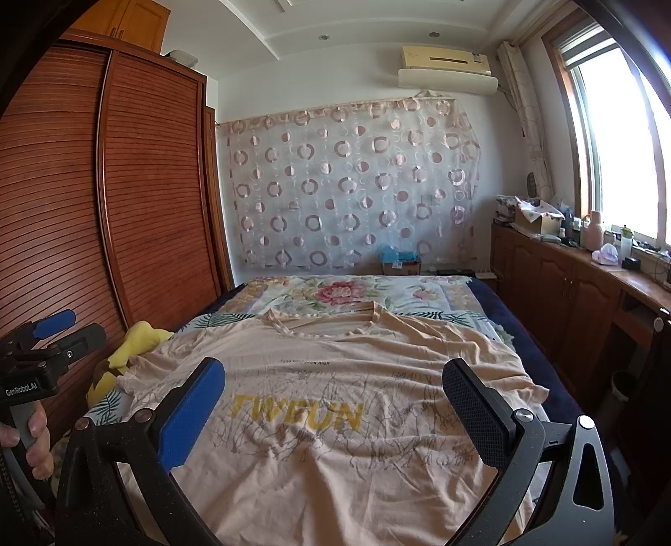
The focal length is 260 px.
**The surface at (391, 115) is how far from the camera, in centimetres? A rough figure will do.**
172 cm

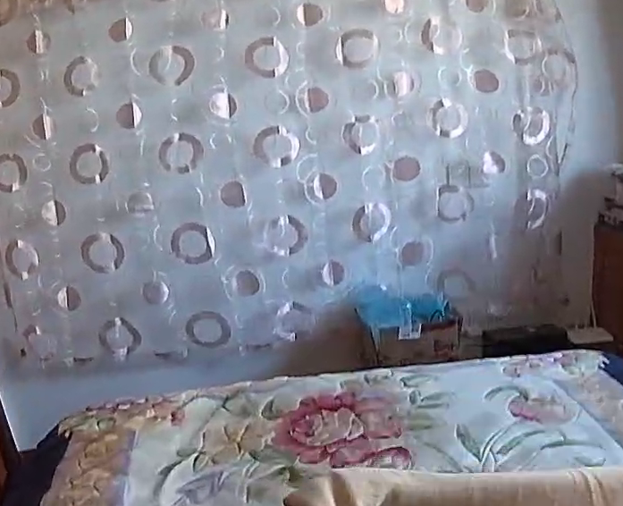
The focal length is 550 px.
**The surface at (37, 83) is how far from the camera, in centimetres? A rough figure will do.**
168 cm

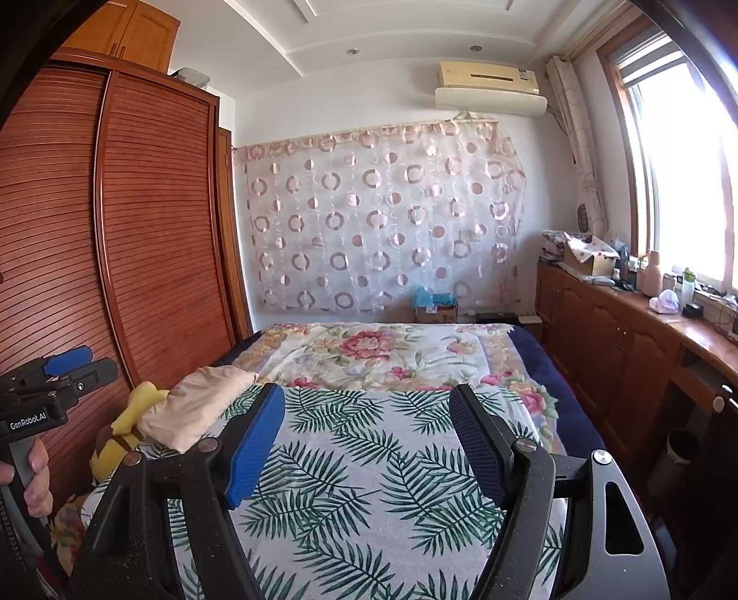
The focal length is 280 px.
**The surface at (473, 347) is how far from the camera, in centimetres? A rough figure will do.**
121 cm

